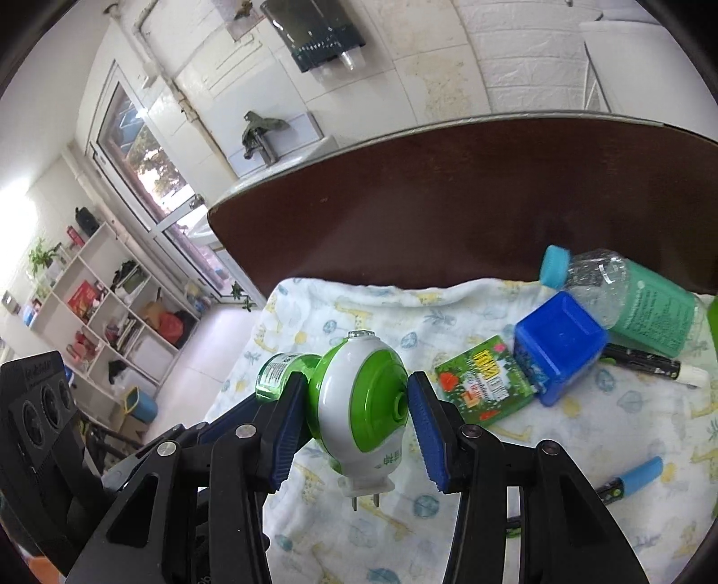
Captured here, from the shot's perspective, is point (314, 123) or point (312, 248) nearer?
point (312, 248)

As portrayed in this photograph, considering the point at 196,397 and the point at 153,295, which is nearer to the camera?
the point at 196,397

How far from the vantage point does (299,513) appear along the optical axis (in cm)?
18.4

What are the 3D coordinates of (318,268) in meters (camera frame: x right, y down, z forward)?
(-0.045, -0.045, 0.317)

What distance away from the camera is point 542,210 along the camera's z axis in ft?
0.520

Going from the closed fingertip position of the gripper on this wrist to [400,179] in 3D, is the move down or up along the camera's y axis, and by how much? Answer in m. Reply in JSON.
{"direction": "up", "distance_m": 0.133}

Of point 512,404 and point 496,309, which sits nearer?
point 512,404

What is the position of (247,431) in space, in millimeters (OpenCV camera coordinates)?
(-34, 38, 74)

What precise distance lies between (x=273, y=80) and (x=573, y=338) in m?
0.856

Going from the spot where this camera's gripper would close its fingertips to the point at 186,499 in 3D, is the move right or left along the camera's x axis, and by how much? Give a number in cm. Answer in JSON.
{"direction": "left", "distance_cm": 4.9}

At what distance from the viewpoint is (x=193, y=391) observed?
1455 millimetres

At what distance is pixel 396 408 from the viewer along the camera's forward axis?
107 mm

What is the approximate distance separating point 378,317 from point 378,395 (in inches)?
7.60

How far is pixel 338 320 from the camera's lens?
1.048 ft

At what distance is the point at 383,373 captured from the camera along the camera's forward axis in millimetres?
106

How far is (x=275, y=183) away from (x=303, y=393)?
0.214 metres

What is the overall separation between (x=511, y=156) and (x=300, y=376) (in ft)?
0.590

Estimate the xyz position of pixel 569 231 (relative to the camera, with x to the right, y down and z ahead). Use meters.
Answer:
(0.159, -0.057, 0.157)

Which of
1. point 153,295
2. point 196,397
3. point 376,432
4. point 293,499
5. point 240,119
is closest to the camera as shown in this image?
point 376,432

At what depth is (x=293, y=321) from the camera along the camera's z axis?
1.158ft

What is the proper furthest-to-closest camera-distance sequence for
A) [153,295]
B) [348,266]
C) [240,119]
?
[153,295]
[240,119]
[348,266]

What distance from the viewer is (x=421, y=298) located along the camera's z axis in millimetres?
253

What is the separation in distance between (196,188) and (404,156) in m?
1.178

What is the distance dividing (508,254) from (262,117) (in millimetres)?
819

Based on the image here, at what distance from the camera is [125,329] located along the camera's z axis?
1.482 meters

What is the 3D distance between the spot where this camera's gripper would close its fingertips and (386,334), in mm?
149

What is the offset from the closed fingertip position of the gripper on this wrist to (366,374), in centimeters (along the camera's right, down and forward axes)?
(0.2, -1.1, -2.8)
